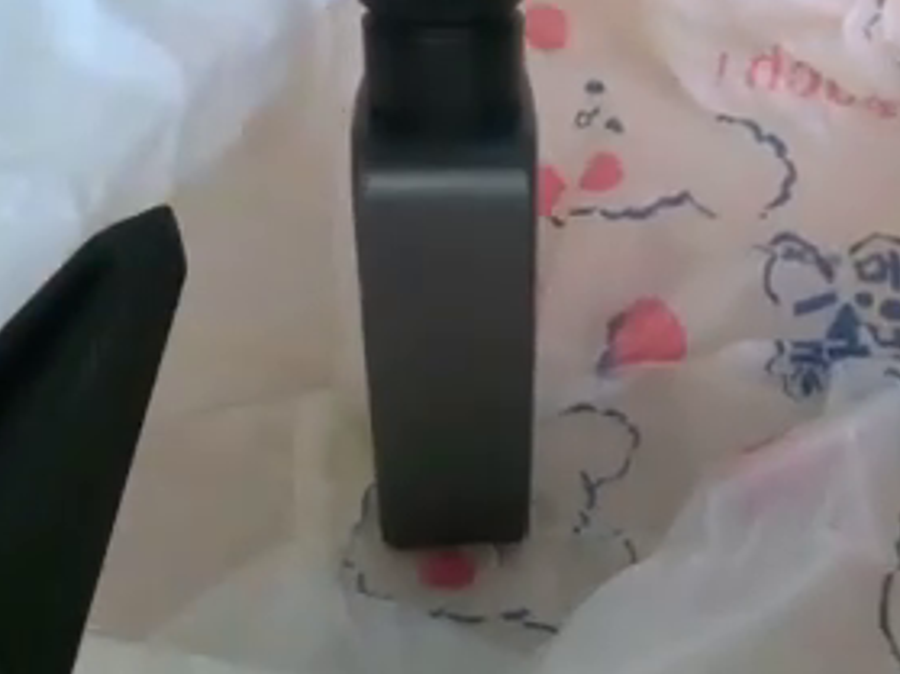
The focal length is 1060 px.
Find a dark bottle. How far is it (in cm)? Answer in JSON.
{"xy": [450, 253], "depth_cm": 20.0}
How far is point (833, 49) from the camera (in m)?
0.316
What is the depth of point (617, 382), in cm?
28.4
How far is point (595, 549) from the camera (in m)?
0.233
